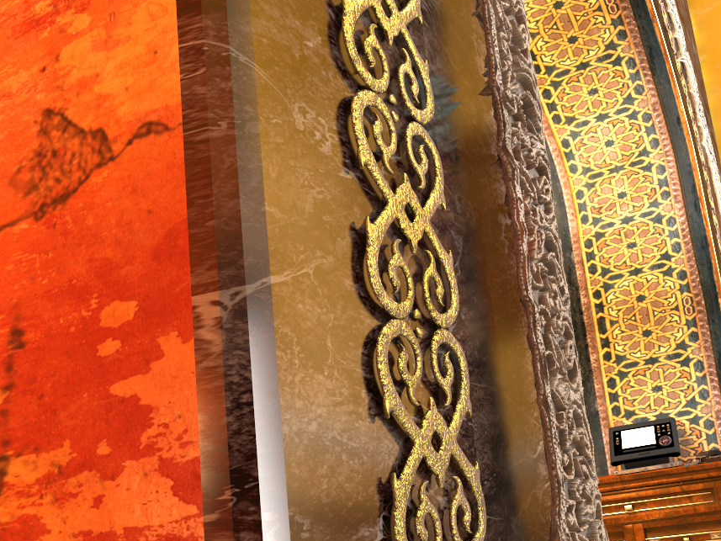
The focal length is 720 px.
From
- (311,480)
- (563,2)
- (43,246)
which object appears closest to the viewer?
(311,480)

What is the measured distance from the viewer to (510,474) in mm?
1181

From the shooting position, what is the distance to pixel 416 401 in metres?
0.98

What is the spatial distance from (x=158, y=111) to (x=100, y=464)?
1.30ft

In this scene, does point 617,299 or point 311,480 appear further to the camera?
point 617,299

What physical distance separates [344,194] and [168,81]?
0.79 ft

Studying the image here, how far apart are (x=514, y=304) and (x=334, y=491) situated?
0.66 metres

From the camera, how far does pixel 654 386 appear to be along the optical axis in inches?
180

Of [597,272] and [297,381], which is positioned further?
[597,272]

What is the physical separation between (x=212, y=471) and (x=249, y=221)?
266mm

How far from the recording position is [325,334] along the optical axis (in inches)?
34.6

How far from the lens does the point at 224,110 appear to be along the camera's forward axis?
0.86 m

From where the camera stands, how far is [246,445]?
75cm

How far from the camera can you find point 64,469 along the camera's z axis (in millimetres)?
876

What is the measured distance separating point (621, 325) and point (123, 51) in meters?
4.41

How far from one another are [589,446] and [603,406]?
3.79 m

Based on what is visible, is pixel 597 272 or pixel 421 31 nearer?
pixel 421 31

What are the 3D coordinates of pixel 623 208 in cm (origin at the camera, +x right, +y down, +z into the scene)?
(186, -46, 494)

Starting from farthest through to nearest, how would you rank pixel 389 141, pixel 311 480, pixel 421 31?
pixel 421 31 → pixel 389 141 → pixel 311 480

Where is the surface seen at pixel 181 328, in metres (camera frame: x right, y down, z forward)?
(-0.18, 0.06, 0.81)

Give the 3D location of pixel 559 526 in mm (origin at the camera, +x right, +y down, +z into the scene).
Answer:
(317, 408, 1082)

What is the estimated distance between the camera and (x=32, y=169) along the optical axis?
1.01 m

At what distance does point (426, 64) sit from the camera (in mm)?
1269
